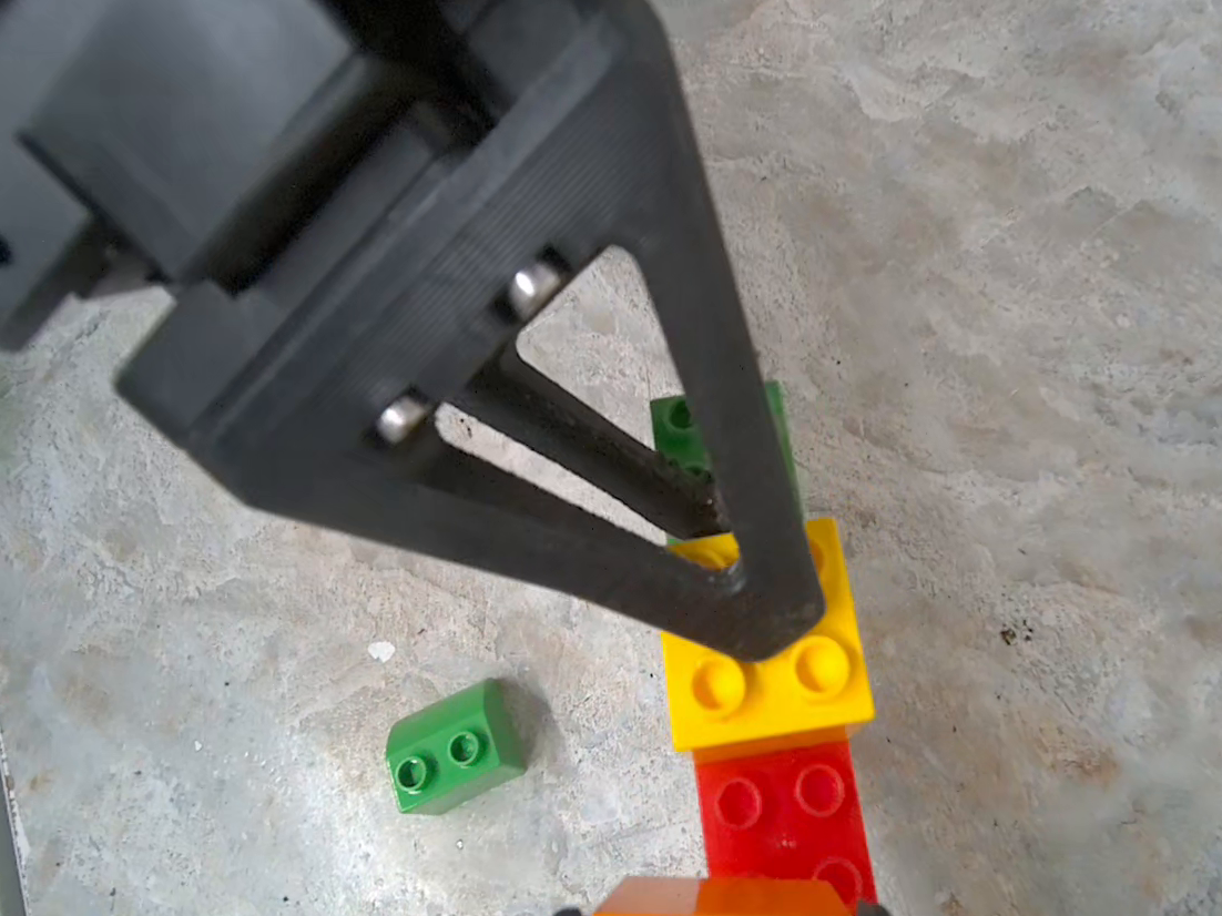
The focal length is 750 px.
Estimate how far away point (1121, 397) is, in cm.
28.6
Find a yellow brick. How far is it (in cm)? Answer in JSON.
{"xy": [734, 701], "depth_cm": 11.8}
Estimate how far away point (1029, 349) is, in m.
0.295
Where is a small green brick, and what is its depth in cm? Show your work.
Location: (454, 751)
Endpoints: (431, 704), (471, 797)
Span in the image = sqrt((471 - 431)**2 + (797 - 704)**2) = 101 px
True span ~ 2.9 cm
Distance = focal length * true span / span in the image = 750 * 2.9 / 101 = 21.5 cm
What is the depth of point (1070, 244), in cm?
31.2
